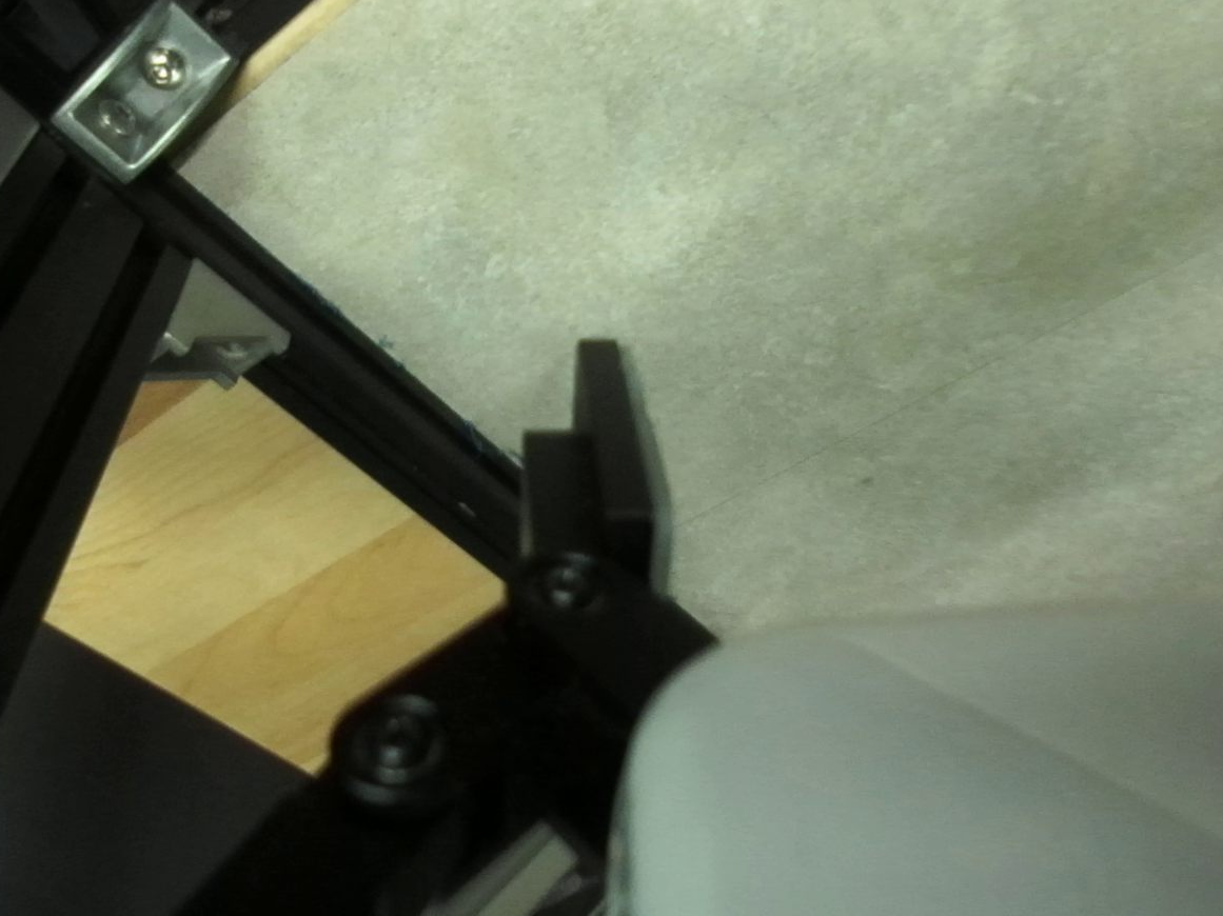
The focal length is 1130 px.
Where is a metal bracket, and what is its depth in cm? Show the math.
Location: (160, 73)
Opposite edges: (89, 152), (204, 28)
Apparent size = sqrt((204 - 89)^2 + (152 - 28)^2) = 169 px
Physical size: about 3.4 cm
Depth = focal length * physical size / apparent size = 1130 * 3.4 / 169 = 22.7 cm
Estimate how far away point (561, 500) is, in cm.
12.6
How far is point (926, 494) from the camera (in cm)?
31.1
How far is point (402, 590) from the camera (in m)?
0.341
